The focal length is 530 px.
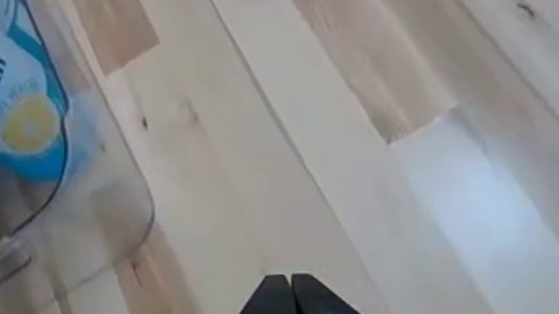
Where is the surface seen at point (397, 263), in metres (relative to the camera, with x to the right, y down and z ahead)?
(0.060, 0.056, 0.280)

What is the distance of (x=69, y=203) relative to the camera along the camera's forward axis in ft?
1.12

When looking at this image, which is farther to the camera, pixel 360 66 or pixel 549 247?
pixel 360 66

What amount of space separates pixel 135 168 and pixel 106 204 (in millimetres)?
30

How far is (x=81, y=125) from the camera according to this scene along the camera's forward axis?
36.0 cm

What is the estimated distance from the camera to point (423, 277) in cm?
27.4

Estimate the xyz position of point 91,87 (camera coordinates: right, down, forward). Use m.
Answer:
(-0.132, -0.048, 0.370)

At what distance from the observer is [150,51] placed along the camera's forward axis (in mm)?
368

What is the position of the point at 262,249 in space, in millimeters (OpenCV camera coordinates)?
(-10, 52, 300)

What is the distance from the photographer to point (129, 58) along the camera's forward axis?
370 millimetres

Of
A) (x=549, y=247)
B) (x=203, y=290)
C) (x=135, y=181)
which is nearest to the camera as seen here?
(x=549, y=247)

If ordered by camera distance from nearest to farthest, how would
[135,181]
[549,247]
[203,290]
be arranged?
[549,247] → [203,290] → [135,181]

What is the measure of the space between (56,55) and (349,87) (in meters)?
0.22

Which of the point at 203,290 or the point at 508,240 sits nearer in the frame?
the point at 508,240

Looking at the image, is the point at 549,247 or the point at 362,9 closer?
the point at 549,247

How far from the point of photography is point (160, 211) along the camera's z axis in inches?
12.76

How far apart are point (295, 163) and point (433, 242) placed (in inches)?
3.43

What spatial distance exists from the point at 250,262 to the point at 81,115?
16.3 centimetres

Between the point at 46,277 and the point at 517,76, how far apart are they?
0.986 ft

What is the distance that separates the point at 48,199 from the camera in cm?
34.7

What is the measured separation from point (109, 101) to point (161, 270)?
4.98 inches

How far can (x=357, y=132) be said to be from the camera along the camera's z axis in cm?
31.0

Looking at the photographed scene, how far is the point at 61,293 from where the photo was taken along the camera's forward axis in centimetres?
32.2
